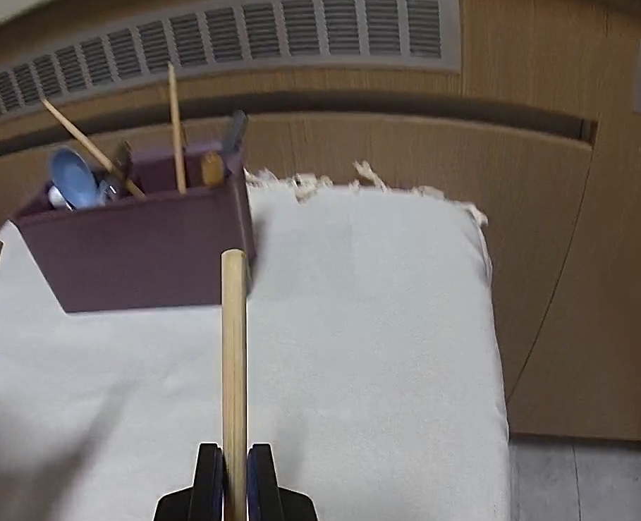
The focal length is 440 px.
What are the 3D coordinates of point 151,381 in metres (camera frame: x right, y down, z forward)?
(-0.117, 0.083, 0.277)

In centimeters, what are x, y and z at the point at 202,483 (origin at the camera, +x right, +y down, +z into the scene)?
(-2.6, 5.2, 8.8)

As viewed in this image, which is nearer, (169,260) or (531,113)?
(169,260)

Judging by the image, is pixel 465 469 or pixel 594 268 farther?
pixel 594 268

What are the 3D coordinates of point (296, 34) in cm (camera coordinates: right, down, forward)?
(-1.2, -21.8, 37.8)

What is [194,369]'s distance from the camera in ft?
0.939

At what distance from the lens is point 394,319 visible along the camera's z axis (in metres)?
0.320

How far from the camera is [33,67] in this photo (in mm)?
406

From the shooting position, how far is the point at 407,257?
37.9cm

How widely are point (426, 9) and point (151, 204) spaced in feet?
0.982

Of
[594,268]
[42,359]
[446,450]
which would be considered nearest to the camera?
[446,450]

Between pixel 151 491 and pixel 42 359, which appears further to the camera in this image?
pixel 42 359

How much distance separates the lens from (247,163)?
18.49 inches

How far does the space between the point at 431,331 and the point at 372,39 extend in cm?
26.7

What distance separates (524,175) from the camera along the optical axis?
1.389ft

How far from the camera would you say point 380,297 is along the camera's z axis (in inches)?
13.40

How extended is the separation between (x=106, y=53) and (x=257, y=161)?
0.690 ft

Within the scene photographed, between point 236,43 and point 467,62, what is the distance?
219 mm

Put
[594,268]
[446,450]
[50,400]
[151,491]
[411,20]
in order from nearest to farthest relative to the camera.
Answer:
1. [151,491]
2. [446,450]
3. [50,400]
4. [411,20]
5. [594,268]

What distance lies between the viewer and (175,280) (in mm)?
322

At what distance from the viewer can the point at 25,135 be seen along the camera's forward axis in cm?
47.3

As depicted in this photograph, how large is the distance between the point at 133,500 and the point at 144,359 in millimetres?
114

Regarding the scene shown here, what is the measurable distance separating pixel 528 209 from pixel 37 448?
51.0 cm
